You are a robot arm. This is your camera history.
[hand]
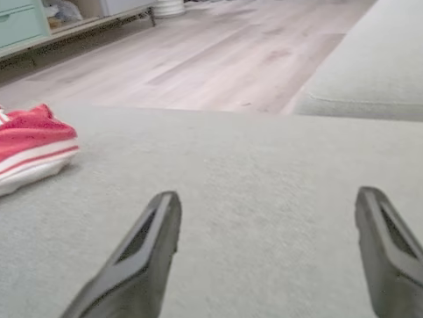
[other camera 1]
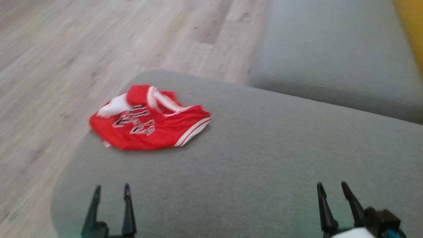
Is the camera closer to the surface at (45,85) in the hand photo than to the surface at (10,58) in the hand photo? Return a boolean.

true

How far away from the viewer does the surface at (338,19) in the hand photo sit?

8.8 feet

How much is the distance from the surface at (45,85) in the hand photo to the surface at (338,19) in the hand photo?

5.8 feet

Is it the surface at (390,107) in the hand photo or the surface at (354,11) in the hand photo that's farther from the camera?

the surface at (354,11) in the hand photo

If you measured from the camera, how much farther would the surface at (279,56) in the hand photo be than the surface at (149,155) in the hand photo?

5.6 feet

